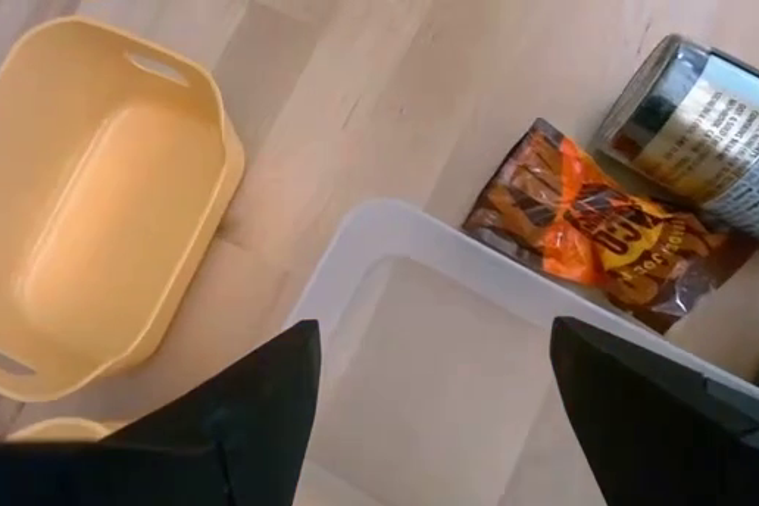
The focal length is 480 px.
Tell me how far the end effector's fingertips are from the orange-brown packet seen at (600, 221). (Unit: centimeters) Use a full sentence.
The orange-brown packet seen at (600, 221) sits 15.1 centimetres from the gripper's fingertips.
Is 8.7 centimetres more than the distance from the fingertips to the jar seen at (747, 147)?
no
